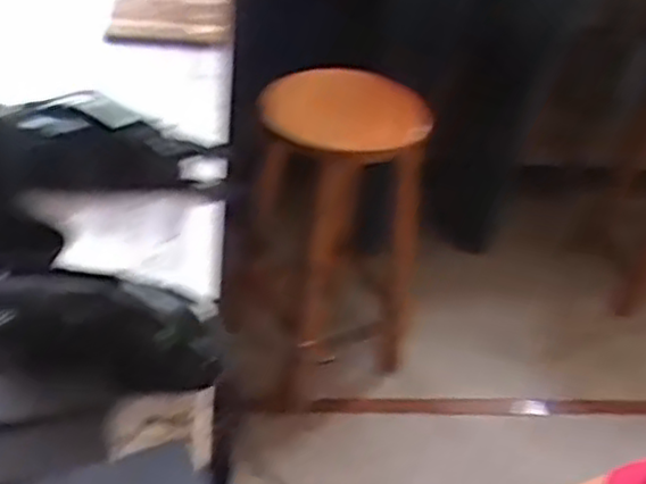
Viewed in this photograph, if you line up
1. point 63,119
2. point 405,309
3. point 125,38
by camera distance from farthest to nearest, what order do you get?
1. point 405,309
2. point 125,38
3. point 63,119

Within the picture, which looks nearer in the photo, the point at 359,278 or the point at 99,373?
the point at 99,373

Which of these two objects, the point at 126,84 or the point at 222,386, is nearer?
the point at 126,84

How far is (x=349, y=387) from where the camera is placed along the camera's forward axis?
171.0 centimetres

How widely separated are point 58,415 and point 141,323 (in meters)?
0.102

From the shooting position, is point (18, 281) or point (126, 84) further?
point (126, 84)

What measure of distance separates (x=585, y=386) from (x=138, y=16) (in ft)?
4.445

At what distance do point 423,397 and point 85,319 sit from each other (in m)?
1.172

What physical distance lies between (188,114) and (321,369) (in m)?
0.647

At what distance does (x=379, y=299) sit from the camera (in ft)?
6.063

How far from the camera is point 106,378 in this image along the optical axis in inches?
27.52

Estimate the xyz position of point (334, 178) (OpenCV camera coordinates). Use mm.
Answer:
(23, -119, 1547)

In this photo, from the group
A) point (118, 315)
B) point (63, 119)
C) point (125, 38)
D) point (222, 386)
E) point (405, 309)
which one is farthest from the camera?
point (405, 309)

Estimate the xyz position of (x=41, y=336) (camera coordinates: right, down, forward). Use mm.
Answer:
(-235, 79, 687)

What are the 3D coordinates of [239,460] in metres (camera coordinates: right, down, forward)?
(-0.169, 0.443, 1.655)

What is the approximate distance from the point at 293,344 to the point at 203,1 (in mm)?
662

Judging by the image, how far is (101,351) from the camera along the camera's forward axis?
686 mm

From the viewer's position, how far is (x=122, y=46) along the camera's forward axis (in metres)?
1.257

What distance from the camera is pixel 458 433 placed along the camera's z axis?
173.0cm

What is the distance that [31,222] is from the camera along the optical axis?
2.817 ft

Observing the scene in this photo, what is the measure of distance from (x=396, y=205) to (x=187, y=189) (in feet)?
2.443

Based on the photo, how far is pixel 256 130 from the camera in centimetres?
138.8

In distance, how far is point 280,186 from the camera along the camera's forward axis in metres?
1.572
